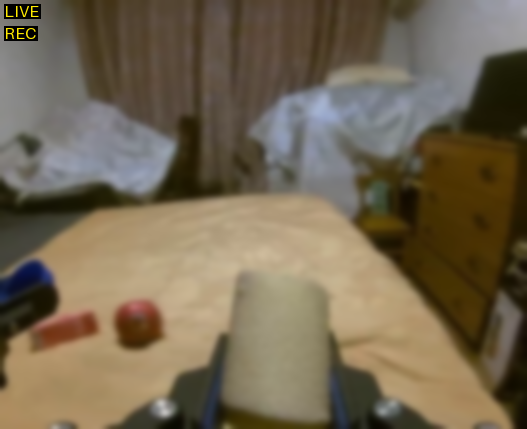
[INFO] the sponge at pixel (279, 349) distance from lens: 0.10 meters
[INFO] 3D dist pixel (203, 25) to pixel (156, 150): 1.05 meters
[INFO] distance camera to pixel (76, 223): 1.31 meters
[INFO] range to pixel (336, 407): 0.08 meters
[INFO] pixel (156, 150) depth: 2.32 meters
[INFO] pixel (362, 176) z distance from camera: 2.03 meters
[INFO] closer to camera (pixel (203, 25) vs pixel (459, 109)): Pixel (459, 109)
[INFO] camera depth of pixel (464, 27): 1.66 meters
